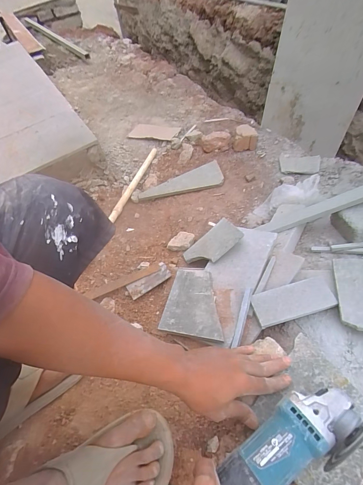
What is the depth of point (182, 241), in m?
0.763
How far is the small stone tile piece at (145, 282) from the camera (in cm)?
68.0
